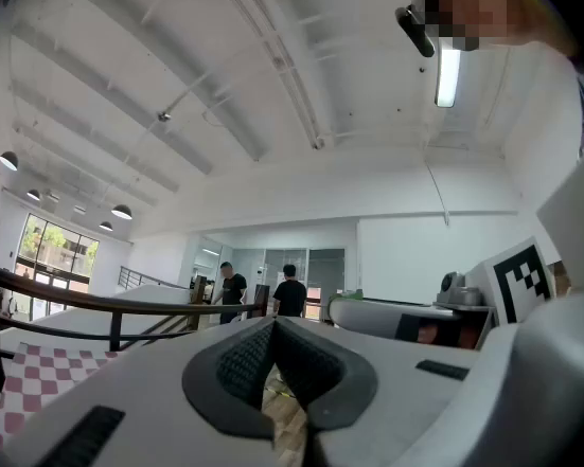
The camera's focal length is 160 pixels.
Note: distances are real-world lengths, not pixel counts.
1. How far does the spot at <402, 258> sit from the spot at <340, 137>?
Around 195 centimeters, point to point.
2. Which of the spot at <209, 258> and the spot at <340, 137> is at the greater distance from the camera?
The spot at <209, 258> is deeper.
3. Between the spot at <402, 258> and the spot at <260, 122>, which is further from where the shot was taken?
It's the spot at <260, 122>.
4. Determine the distance from the spot at <356, 254> to the spot at <231, 121>.
Approximately 365 centimeters.
5. between the spot at <356, 254> and the spot at <231, 121> which is further from camera
The spot at <356, 254>, it's more distant.
6. I want to know how far the spot at <340, 142> is from the camera.
The spot at <340, 142> sits about 229 centimeters away.
